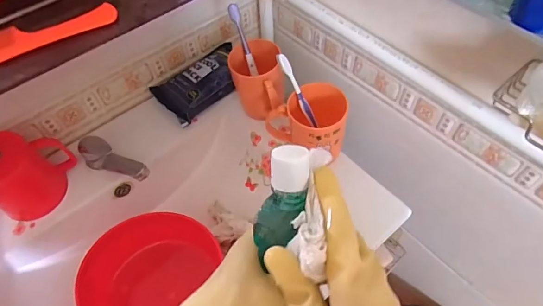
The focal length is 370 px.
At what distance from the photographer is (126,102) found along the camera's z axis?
0.670 m

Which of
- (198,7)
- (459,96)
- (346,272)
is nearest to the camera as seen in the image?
(346,272)

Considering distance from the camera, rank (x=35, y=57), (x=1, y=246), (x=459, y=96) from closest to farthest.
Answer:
(x=35, y=57)
(x=459, y=96)
(x=1, y=246)

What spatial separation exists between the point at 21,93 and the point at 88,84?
0.096 m

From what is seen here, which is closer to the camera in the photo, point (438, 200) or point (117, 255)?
point (117, 255)

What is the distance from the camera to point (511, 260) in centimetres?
63.7

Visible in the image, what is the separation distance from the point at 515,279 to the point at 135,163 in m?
0.672

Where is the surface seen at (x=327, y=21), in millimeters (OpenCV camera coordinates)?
(90, -210, 593)

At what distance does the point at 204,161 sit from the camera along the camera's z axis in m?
0.691

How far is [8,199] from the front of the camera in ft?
1.750

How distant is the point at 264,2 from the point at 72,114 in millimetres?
396

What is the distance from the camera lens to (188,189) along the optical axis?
2.280 feet

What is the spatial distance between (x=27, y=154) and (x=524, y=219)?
738mm

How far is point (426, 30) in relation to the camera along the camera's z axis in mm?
498

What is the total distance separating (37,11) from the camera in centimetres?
47.2

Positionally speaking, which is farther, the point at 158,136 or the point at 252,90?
the point at 158,136

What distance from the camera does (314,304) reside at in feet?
0.846

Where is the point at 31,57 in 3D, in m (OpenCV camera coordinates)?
(-0.273, -0.108, 0.422)

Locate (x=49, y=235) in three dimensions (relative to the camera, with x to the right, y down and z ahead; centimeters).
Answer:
(-33.6, 12.5, 56.1)

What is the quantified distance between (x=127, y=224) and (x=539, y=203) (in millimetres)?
601

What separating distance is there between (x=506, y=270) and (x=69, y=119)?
2.609ft

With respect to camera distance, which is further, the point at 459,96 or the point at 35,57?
the point at 459,96

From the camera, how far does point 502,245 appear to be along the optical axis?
636mm
